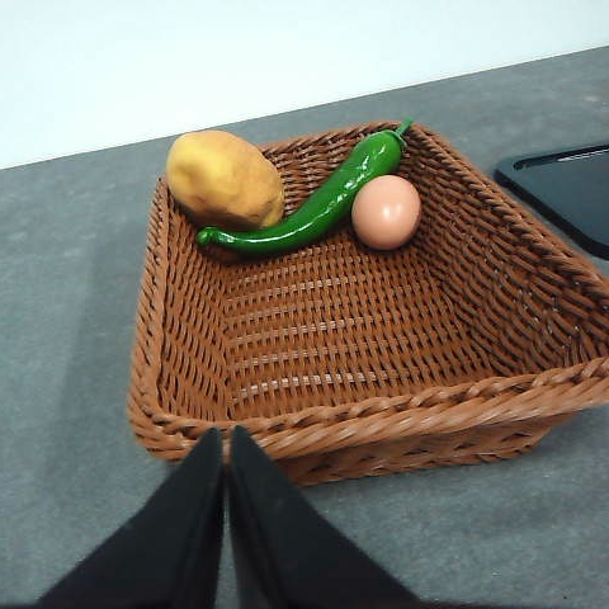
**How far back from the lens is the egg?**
35.6 centimetres

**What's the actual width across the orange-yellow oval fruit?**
7.8 centimetres

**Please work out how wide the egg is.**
4.1 centimetres

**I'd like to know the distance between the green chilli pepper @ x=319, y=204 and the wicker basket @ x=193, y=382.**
17.7 centimetres

